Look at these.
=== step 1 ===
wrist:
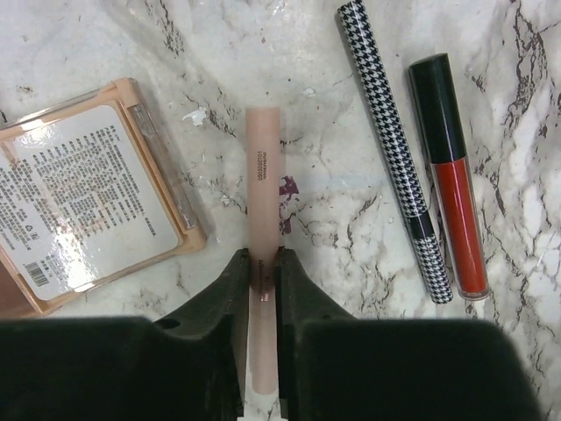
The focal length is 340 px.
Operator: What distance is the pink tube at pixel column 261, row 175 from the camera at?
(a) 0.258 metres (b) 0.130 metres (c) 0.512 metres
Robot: b
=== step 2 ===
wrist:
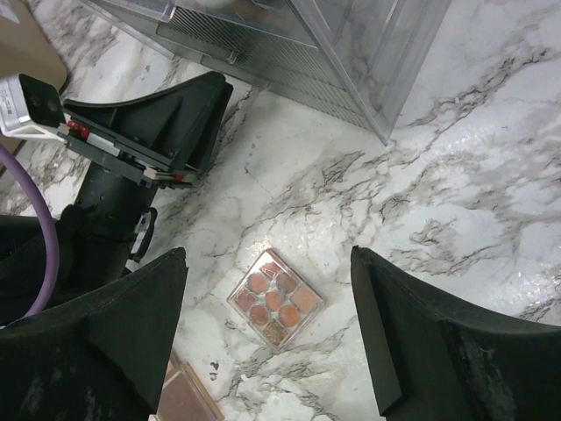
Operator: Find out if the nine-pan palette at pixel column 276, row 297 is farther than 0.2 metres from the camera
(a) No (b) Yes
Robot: b
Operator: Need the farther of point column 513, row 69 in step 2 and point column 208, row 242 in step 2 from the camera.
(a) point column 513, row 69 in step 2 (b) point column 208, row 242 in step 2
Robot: b
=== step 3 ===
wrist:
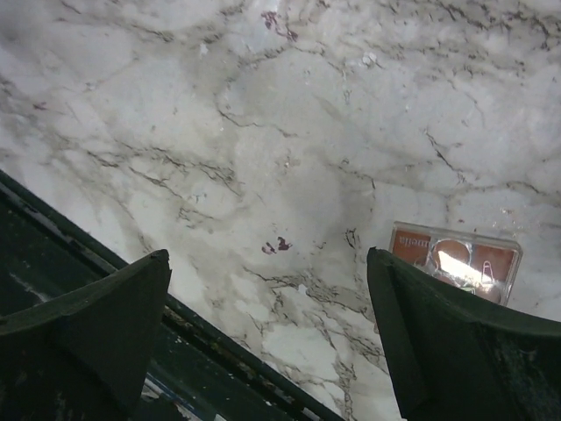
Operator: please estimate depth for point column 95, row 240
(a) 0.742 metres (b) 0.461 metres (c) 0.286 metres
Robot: c
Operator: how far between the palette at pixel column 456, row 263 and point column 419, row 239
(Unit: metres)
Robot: 0.024 metres
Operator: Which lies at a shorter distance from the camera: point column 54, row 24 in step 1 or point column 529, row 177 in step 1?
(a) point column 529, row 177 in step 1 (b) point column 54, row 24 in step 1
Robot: b
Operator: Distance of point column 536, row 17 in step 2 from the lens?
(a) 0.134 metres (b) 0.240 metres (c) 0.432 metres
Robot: b
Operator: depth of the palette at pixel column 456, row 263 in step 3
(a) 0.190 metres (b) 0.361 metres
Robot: a
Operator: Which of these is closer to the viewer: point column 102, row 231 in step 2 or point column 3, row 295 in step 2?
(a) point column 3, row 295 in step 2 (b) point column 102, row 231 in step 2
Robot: a
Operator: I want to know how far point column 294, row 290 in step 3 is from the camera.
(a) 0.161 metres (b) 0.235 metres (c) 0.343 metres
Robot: b
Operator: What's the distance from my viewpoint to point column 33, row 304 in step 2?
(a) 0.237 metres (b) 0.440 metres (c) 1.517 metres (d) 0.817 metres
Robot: a
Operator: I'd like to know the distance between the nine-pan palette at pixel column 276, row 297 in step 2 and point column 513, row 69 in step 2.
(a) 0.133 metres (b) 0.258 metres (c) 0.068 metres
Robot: b
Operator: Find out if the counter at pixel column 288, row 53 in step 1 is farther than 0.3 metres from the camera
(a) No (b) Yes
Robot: a
